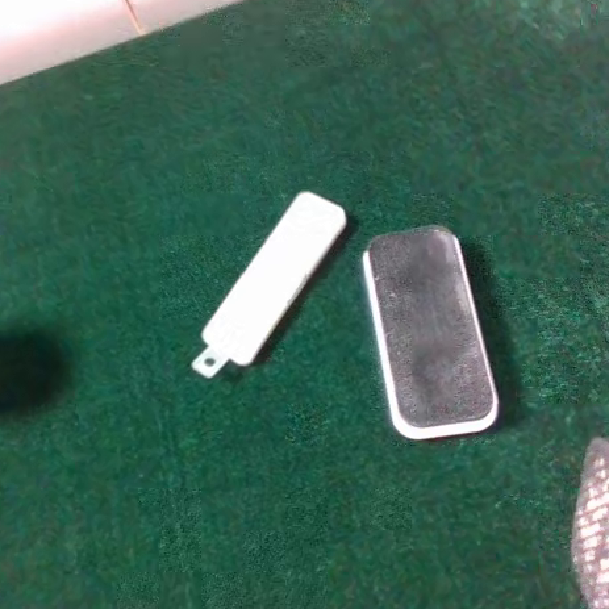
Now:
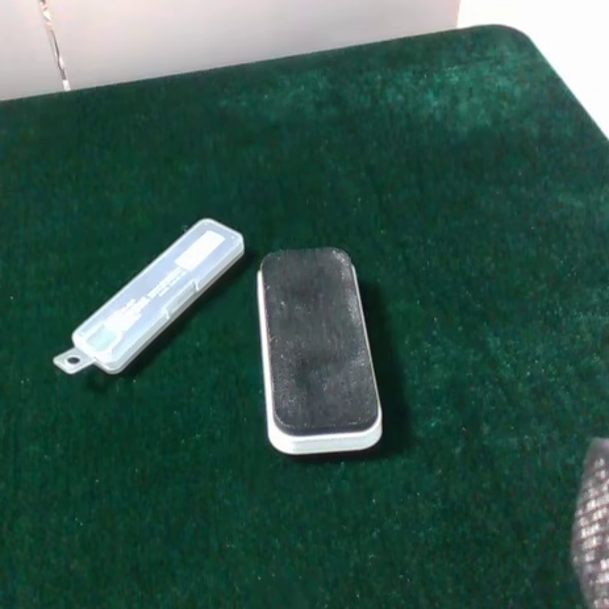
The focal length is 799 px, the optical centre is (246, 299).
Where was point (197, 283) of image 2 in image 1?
[307, 266]
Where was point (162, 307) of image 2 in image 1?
[279, 296]
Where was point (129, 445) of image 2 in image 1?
[270, 433]
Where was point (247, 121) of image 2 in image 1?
[329, 52]
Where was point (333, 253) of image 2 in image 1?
[436, 232]
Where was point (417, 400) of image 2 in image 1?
[526, 369]
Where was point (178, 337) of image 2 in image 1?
[296, 320]
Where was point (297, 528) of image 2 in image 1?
[427, 502]
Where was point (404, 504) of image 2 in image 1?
[520, 474]
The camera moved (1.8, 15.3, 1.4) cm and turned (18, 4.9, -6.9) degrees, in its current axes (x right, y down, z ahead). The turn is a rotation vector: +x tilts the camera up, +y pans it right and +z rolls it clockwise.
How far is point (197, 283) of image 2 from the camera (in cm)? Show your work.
Match in image 1: (307, 266)
Lens distortion: small
With the camera's turn undone = (307, 266) rotated by (-18, -4.9, 6.9) degrees = (227, 526)
Disparity in y = 526 - 283 = 243 px
Pixels from centre = 526 - 299 = 227 px
Depth = (focal length * move down - pixels from centre * move ahead) / disparity = (799 * 15.3 - 227 * 1.4) / 243 = (12224.7 - 317.8) / 243 = 11906.9 / 243 = 49.0 cm
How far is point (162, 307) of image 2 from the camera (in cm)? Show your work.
Match in image 1: (279, 296)
Lens distortion: small
With the camera's turn undone = (279, 296) rotated by (-18, -4.9, 6.9) degrees = (195, 555)
Disparity in y = 555 - 307 = 248 px
Pixels from centre = 555 - 299 = 256 px
Depth = (focal length * move down - pixels from centre * move ahead) / disparity = (799 * 15.3 - 256 * 1.4) / 248 = (12224.7 - 358.4) / 248 = 11866.3 / 248 = 47.8 cm
